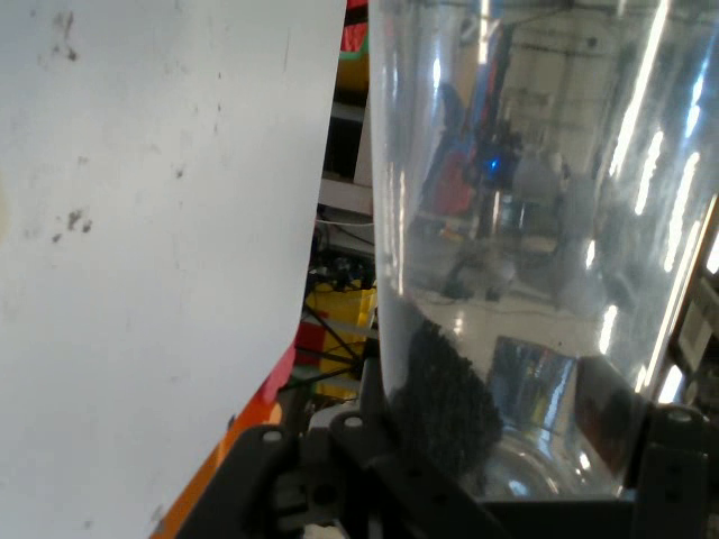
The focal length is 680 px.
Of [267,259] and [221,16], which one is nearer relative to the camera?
[221,16]

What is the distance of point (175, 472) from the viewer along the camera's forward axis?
45.3 cm

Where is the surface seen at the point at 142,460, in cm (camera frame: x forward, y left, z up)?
(39.2, 12.4, -10.9)

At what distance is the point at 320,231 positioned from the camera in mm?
2256

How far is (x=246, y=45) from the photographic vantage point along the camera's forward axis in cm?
41.6

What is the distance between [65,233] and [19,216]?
0.030m

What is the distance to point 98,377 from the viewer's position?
320 mm

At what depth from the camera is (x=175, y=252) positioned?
0.375 metres

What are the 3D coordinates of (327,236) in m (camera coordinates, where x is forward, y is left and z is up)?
(2.276, 0.107, 0.115)

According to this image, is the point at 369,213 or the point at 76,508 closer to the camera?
the point at 76,508

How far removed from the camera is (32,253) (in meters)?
0.250

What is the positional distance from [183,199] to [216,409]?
200mm

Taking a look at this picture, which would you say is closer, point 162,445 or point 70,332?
point 70,332

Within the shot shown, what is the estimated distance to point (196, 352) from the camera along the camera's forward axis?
1.444ft

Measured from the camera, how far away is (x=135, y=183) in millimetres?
315

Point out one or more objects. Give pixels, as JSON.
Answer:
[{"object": "jar", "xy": [529, 226]}]

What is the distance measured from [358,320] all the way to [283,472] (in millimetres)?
2803

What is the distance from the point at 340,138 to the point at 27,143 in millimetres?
1850
